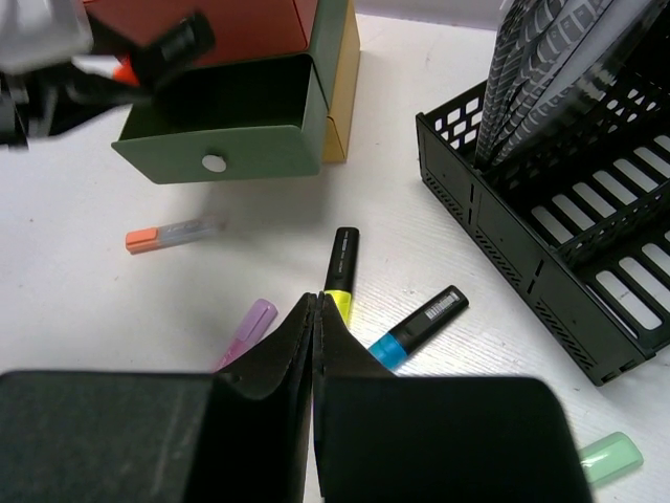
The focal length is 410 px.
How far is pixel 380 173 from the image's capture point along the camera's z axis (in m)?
0.459

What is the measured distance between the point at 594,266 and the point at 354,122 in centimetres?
30.6

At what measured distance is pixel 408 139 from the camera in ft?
1.548

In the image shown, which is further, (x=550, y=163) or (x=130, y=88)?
(x=550, y=163)

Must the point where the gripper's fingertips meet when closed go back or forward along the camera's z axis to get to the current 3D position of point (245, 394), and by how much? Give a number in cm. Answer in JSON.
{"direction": "back", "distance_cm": 10.7}

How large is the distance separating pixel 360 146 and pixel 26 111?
1.095ft

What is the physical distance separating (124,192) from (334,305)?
511mm

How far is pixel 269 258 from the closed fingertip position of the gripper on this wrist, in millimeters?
301

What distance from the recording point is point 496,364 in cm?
34.1

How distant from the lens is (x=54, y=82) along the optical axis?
20.7 centimetres

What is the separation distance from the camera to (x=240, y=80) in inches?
16.78

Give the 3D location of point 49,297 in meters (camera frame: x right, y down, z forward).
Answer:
(-0.347, 0.048, 0.493)

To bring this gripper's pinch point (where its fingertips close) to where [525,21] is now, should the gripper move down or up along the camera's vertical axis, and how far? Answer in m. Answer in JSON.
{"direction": "up", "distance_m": 0.147}

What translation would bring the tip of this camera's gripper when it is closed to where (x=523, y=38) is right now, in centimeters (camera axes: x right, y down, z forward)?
(11.2, -13.9, 7.8)

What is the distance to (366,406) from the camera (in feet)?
0.107

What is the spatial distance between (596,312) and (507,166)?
5.30 inches

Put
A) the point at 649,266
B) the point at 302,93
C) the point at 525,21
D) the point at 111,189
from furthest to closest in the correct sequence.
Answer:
1. the point at 111,189
2. the point at 302,93
3. the point at 649,266
4. the point at 525,21

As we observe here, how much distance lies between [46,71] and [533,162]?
34.7 cm

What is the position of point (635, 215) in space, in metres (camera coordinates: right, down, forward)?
(0.230, -0.032, 0.310)

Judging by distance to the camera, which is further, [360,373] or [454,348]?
[454,348]

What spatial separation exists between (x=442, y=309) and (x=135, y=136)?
33.2cm

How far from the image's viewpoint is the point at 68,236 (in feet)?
1.749

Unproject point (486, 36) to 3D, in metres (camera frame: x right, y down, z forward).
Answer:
(0.193, -0.283, 0.518)

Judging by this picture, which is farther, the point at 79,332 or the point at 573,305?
the point at 79,332

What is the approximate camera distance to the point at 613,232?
1.038ft

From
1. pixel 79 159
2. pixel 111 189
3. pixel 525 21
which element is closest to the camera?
pixel 525 21

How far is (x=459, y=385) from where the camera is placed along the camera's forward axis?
34mm
